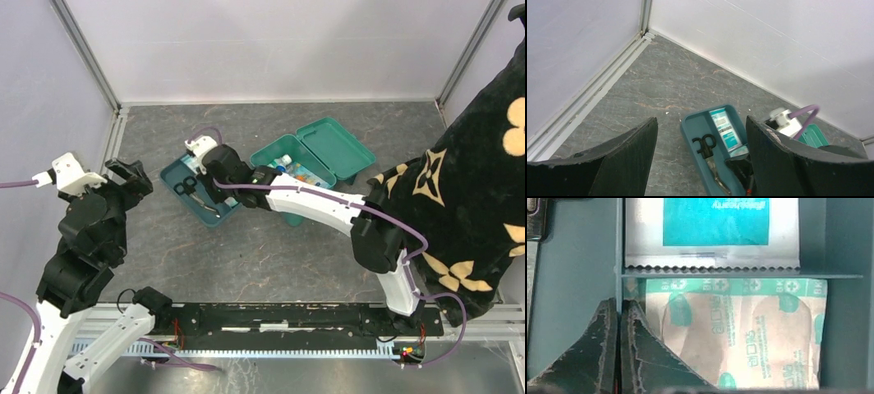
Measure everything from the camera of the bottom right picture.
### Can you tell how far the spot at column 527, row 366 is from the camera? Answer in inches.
around 5.8 inches

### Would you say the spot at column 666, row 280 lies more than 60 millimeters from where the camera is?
yep

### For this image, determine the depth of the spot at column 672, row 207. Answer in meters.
around 0.139 meters

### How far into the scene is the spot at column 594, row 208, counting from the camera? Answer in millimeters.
around 143 millimeters

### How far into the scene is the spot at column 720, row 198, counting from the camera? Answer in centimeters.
around 14.2 centimeters

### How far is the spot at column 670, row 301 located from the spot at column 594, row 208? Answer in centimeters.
around 4.1 centimeters

